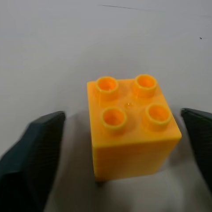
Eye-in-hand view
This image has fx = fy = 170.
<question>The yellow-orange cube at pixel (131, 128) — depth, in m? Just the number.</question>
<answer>0.07</answer>
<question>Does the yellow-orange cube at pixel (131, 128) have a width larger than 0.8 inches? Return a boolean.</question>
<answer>true</answer>
